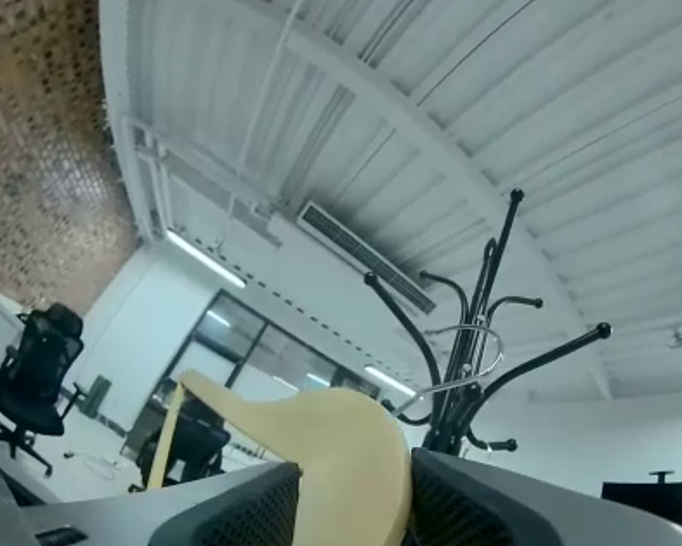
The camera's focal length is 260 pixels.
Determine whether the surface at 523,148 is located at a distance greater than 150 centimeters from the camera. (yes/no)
yes
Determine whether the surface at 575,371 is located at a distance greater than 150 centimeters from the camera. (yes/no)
yes
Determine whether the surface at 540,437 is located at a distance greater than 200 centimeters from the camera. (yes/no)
yes
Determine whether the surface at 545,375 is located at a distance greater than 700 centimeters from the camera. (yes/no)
no
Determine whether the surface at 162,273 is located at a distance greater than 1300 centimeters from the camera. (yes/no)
no
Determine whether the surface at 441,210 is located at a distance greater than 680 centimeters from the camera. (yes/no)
no
